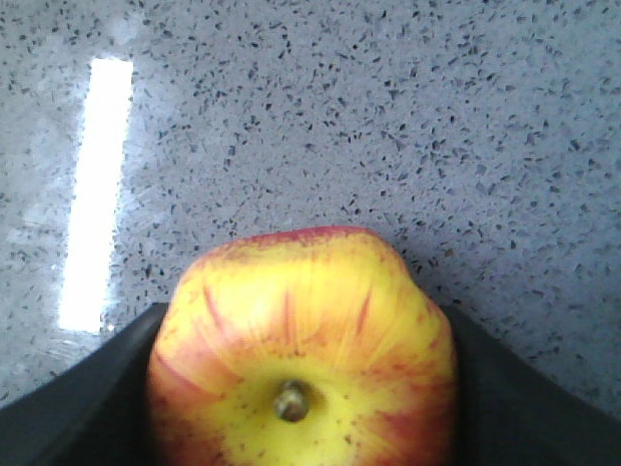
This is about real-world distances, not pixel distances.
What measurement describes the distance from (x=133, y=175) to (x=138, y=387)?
95mm

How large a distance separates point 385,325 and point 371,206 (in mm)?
81

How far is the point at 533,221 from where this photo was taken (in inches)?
6.21

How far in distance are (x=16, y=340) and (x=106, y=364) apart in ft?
0.342

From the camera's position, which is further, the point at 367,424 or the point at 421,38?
the point at 421,38

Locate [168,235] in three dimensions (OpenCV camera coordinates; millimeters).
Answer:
(-47, 1, 166)

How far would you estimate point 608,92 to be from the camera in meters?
0.157

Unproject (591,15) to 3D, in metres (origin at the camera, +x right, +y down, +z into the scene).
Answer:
(0.091, -0.070, 0.158)

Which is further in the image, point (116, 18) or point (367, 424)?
point (116, 18)

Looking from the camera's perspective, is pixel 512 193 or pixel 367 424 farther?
pixel 512 193

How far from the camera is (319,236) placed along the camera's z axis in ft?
0.320

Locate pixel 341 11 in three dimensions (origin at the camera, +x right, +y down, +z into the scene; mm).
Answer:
(10, -74, 163)

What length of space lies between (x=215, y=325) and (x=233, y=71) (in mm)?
106

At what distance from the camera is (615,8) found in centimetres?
15.8

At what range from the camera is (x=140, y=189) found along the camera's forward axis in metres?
0.167

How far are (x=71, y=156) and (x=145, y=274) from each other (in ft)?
0.157

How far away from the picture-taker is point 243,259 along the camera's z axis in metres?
0.093

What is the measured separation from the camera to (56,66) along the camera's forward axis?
0.170 meters

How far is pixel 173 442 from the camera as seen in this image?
0.090 meters

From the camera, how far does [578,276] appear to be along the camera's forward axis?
0.514 ft

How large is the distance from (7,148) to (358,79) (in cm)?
12.3
